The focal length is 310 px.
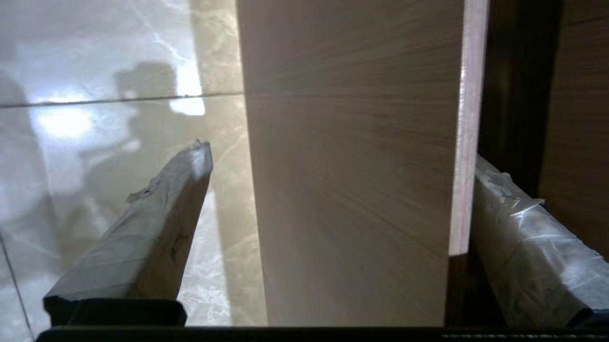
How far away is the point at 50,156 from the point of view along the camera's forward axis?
1.380 feet

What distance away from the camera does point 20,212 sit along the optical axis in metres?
0.425

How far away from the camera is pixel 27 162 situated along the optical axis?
1.360 feet

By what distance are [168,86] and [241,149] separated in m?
0.141

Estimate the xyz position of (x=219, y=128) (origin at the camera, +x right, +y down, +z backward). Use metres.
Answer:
(-0.134, -0.067, -0.481)

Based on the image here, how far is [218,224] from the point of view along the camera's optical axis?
0.516 m

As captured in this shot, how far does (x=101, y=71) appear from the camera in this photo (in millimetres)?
417

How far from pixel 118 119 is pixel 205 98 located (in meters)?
0.124

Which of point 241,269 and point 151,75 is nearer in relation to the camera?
point 151,75

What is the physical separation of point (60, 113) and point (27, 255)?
211 mm

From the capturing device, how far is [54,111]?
41.1 cm

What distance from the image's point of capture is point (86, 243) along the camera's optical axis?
1.506 ft

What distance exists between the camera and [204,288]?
0.533 metres

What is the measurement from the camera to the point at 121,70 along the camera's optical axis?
0.424 metres

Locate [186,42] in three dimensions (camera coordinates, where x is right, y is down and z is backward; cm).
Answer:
(-17.0, -18.6, -44.1)

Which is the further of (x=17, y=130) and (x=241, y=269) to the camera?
(x=241, y=269)

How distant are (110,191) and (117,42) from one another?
211 millimetres

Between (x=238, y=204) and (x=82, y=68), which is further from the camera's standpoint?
(x=238, y=204)

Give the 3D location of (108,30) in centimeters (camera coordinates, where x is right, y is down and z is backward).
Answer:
(-26.2, -19.0, -41.0)

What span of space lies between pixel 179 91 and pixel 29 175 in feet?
0.754

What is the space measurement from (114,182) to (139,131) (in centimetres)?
8.4
